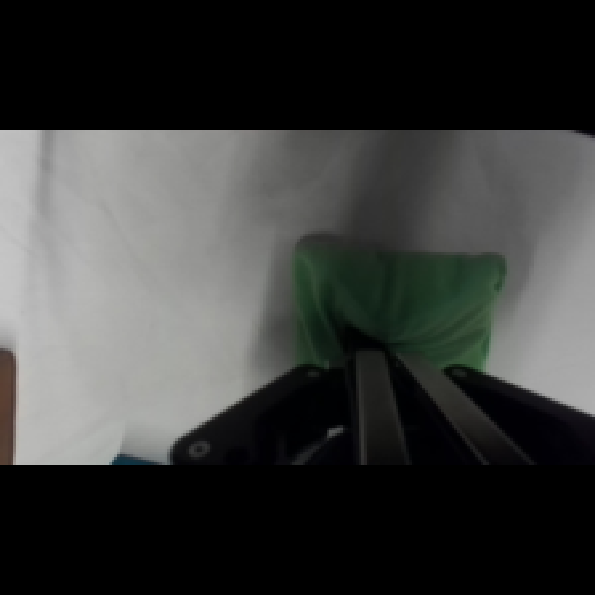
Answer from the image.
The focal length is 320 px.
Of the spot at pixel column 325, row 304 and the spot at pixel column 9, row 381, the lower depth value goes to the spot at pixel column 325, row 304.
From the green triangle at column 399, row 306 to the spot at pixel column 9, row 381 it is 21.2 cm.
Relative to the camera, the green triangle at column 399, row 306 sits at a depth of 15.0 cm.
From the look of it, the spot at pixel column 232, row 272 is 16.8 cm from the camera.
Measured from the camera, the spot at pixel column 115, row 258 is 16.7 cm away.
The distance between the lens and the spot at pixel column 365, row 192 is 16.1 cm.
